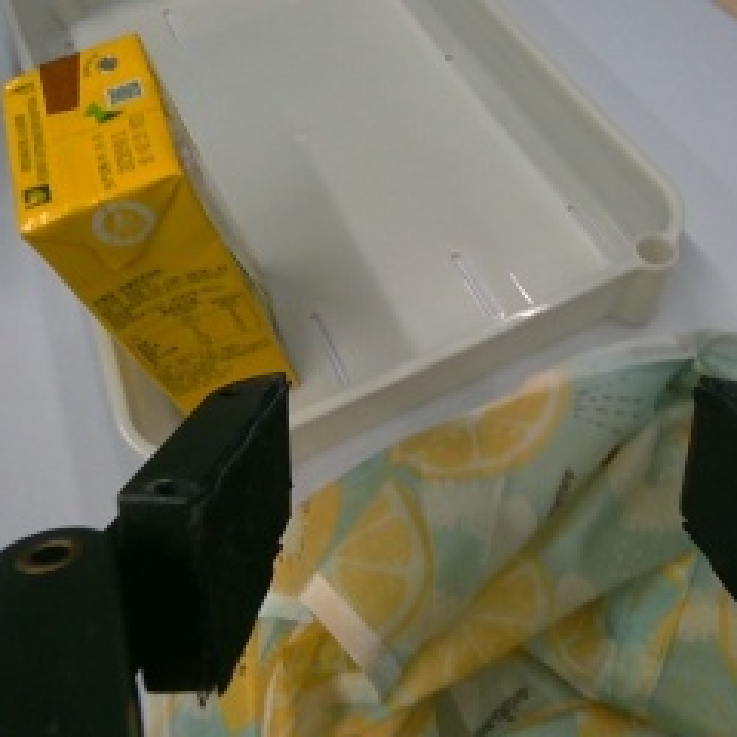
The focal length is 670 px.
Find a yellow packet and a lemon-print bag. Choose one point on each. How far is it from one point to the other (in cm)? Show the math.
Yellow packet: pixel (118, 222), depth: about 16.5 cm
Lemon-print bag: pixel (499, 603), depth: about 16.7 cm
Difference across the image: about 13.4 cm
Depth difference = 16.7 - 16.5 = 0.2 cm
Distance = sqrt(difference across the image^2 + depth difference^2) = sqrt(13.4^2 + 0.2^2) = 13.4 cm
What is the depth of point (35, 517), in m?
0.24
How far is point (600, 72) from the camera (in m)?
0.33
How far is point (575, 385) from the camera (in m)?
0.17
